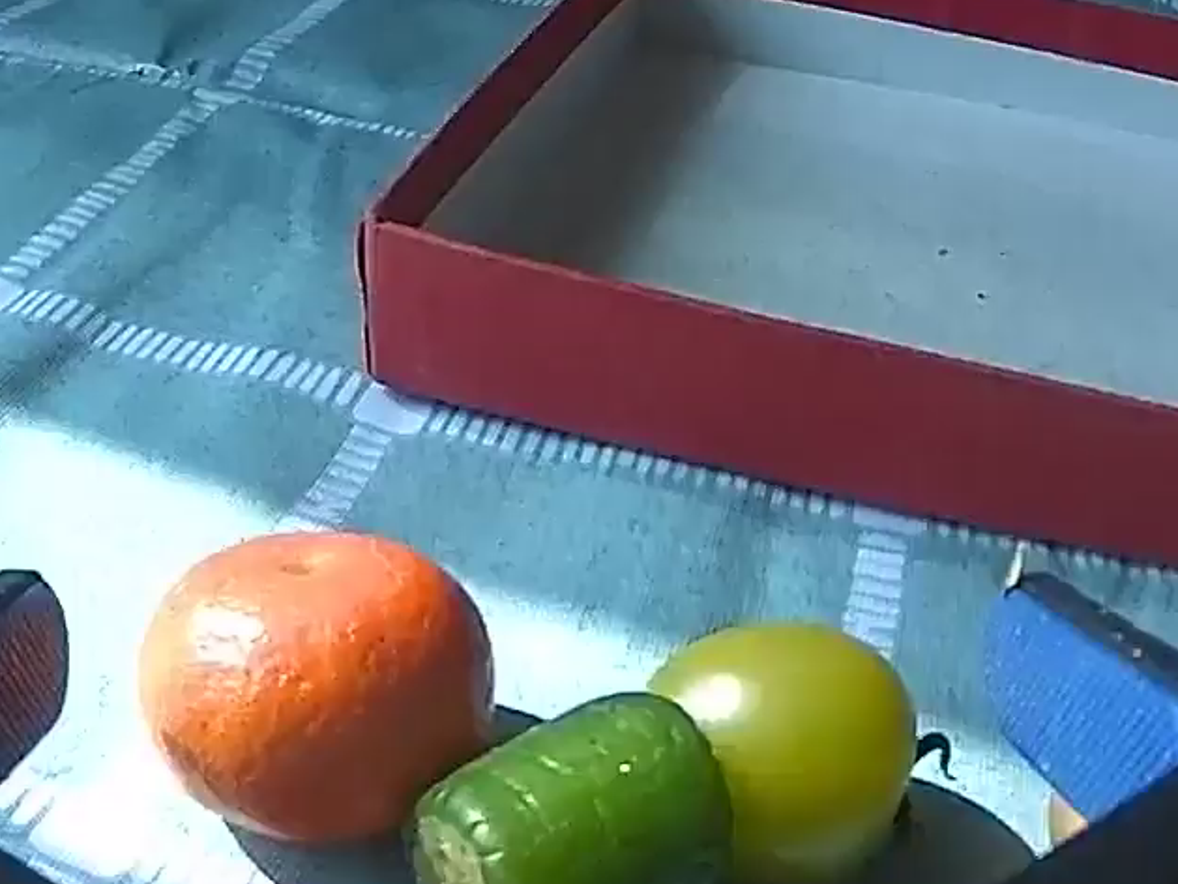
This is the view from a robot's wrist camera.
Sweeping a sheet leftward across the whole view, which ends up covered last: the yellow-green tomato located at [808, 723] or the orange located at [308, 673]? The orange
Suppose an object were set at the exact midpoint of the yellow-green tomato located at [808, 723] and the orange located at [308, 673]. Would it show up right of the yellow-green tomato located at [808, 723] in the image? No
